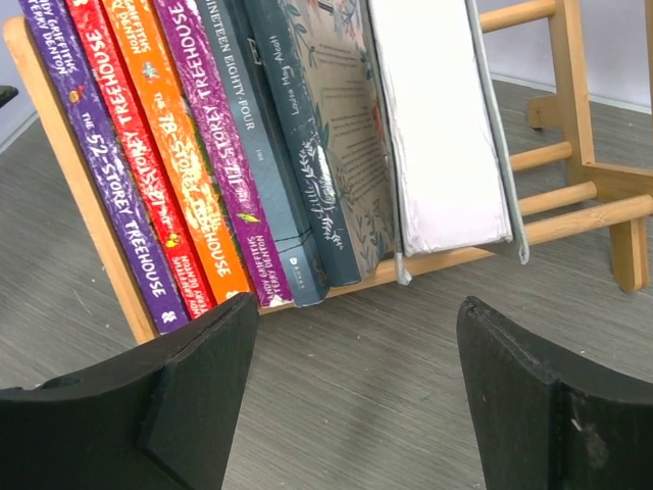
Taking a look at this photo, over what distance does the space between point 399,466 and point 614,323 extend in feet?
0.661

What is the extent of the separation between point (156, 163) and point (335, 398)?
21.7cm

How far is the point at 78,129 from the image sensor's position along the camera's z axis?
0.244 metres

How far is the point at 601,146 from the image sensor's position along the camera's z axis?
410 mm

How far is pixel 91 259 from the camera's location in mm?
465

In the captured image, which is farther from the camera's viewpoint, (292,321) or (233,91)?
(292,321)

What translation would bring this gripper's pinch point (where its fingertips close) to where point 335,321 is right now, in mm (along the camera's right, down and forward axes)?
(-1, 45, 230)

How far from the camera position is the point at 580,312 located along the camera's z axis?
339mm

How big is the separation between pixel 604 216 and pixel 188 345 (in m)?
0.283

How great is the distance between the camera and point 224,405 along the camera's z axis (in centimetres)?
12.1

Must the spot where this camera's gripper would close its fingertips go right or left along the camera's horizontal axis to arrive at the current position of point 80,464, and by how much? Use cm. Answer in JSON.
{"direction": "left", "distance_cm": 4.3}

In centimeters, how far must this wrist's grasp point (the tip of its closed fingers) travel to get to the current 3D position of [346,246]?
11.3

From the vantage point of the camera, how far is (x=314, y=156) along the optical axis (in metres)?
0.248

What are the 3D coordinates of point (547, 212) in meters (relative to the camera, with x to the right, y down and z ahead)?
(0.201, -0.029, 0.385)

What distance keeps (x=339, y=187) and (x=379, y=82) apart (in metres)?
0.115

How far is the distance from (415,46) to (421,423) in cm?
27.6

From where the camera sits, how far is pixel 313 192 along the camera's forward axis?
25.5 centimetres

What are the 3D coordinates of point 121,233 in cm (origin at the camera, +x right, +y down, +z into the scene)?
(-11.4, -0.7, 25.8)

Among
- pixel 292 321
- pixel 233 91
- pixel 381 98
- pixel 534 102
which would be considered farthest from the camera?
pixel 534 102

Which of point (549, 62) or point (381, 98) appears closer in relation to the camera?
point (381, 98)

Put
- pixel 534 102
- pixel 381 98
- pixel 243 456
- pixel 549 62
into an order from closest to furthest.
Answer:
pixel 381 98 → pixel 243 456 → pixel 534 102 → pixel 549 62

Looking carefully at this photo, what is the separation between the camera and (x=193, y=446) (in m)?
0.099

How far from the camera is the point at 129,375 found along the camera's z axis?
82mm

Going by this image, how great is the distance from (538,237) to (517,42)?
290 mm

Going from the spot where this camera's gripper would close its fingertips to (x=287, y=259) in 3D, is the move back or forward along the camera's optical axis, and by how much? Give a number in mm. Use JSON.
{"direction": "forward", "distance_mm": 101}

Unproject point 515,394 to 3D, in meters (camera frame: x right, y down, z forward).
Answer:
(0.040, 0.031, 0.089)

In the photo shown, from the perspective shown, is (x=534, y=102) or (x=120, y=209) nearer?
(x=120, y=209)
